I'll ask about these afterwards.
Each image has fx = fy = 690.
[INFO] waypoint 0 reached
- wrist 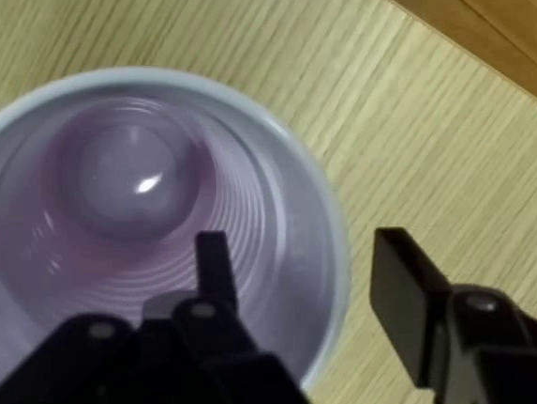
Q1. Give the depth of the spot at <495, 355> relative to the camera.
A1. It's about 108 mm away.

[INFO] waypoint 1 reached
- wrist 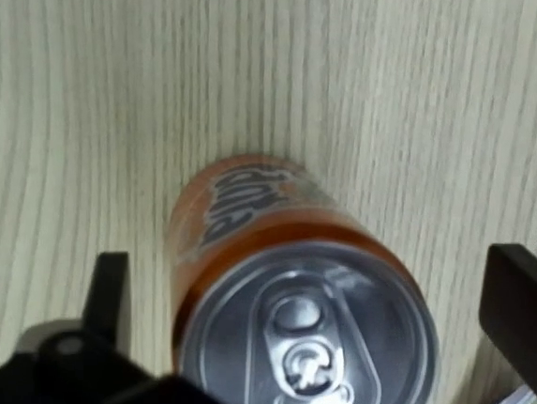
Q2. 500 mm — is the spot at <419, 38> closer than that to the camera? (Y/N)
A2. Y

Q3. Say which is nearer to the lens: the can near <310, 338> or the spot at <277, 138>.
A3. The can near <310, 338> is closest.

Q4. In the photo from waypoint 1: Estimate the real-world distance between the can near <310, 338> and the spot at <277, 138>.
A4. ~110 mm

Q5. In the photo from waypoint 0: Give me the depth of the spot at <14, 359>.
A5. Close to 168 mm.

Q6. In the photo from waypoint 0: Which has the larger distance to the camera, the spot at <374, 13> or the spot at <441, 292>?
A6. The spot at <374, 13>.

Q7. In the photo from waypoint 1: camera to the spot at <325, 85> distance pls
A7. Looks like 235 mm.

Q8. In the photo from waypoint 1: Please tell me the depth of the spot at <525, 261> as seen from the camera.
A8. Approximately 154 mm.

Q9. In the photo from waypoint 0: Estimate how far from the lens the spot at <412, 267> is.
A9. 149 mm.

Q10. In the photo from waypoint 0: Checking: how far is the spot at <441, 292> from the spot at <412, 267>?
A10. approx 12 mm

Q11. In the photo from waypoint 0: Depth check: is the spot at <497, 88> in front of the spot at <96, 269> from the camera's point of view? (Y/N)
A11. N

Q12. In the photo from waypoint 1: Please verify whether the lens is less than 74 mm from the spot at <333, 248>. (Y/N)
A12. N

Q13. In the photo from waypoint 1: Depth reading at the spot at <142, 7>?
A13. Its depth is about 221 mm.

